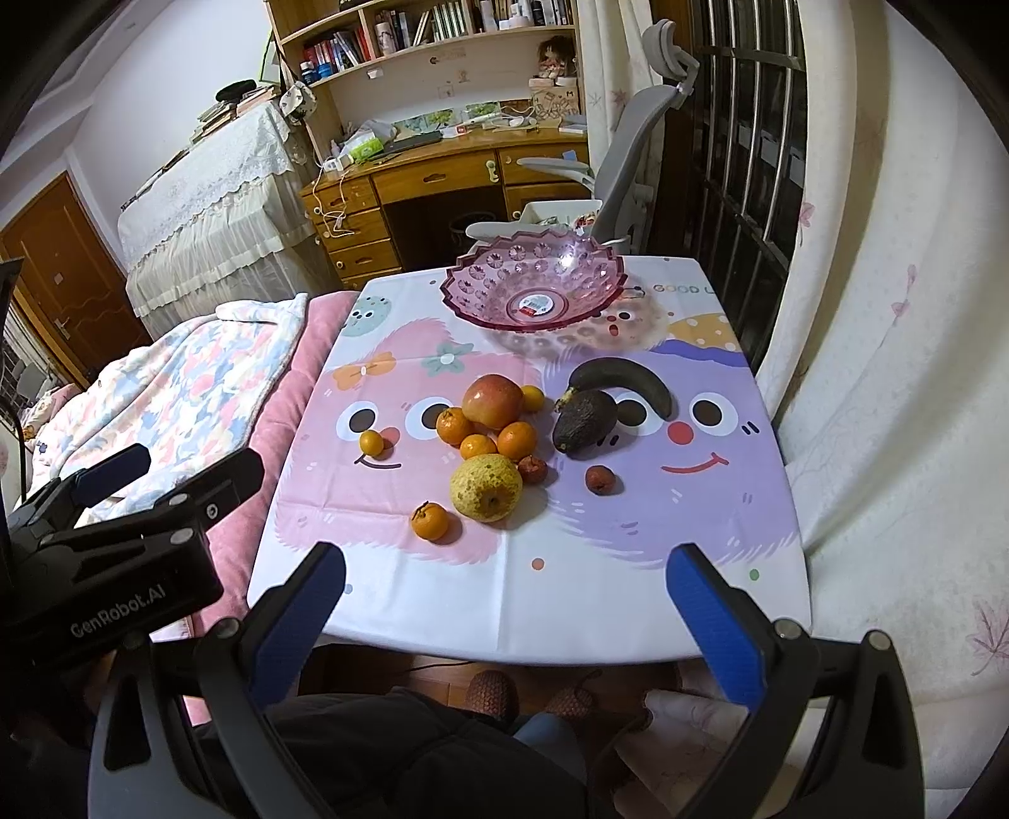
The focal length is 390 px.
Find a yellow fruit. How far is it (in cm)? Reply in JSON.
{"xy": [485, 487], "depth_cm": 35.9}
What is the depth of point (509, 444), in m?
0.407
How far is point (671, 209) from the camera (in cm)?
93.2
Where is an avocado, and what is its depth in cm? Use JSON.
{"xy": [586, 419], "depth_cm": 39.7}
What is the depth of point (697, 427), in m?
0.422
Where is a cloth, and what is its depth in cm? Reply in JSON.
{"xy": [555, 584], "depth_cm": 35.2}
